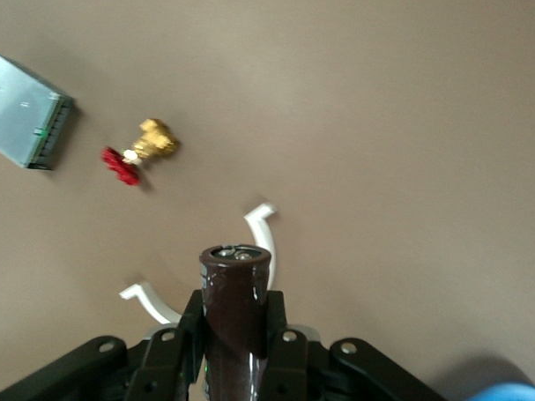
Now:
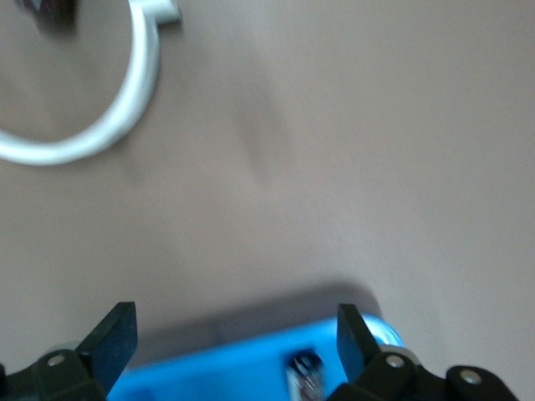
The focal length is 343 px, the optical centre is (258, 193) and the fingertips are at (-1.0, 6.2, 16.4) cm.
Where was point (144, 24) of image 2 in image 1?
[258, 226]
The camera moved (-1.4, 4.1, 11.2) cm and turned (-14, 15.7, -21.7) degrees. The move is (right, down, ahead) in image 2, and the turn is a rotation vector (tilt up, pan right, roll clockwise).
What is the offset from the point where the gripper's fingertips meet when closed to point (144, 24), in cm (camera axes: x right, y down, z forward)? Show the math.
Same point in image 1: (258, 226)
Lens distortion: small
Without the rotation = (258, 226) rotated by (14, -15.7, 21.7) degrees = (166, 122)
Shift in y = 122 - 24 = 98 px
Pixels from centre = 122 - 193 = -71 px
Depth = (focal length * move down - pixels from centre * move ahead) / shift = (343 * 4.1 - (-71) * 11.2) / 98 = (1406.3 - (-795.2)) / 98 = 2201.5 / 98 = 22.5 cm
Right of the camera ~ -7.5 cm
Down from the camera ~ -11.2 cm
Offset = (right, down, depth) - fingertips = (-7.5, -11.2, 22.5) - (-1.0, 6.2, 16.4) = (-6.5, -17.4, 6.1) cm
Between the fingers? no
